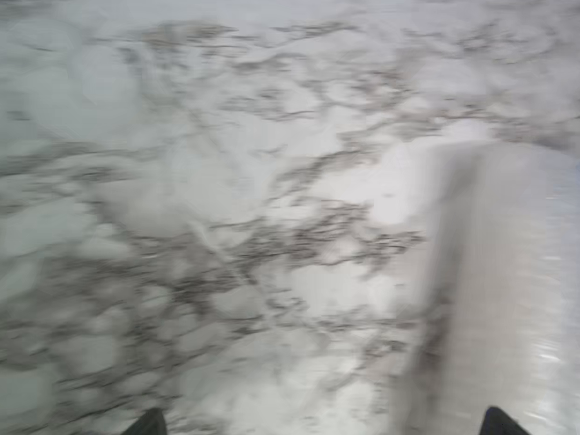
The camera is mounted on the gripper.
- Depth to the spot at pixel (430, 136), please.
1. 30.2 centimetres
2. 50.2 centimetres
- 1
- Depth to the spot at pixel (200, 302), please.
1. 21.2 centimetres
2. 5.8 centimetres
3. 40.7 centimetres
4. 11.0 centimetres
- 1
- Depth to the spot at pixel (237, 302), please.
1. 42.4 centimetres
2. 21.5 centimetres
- 2
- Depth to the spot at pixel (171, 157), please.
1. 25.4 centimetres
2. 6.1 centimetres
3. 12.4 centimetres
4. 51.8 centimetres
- 1
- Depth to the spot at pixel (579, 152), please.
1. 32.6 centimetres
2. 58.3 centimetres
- 1
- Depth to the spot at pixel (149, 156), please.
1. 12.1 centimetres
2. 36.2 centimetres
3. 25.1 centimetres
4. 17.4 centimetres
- 3
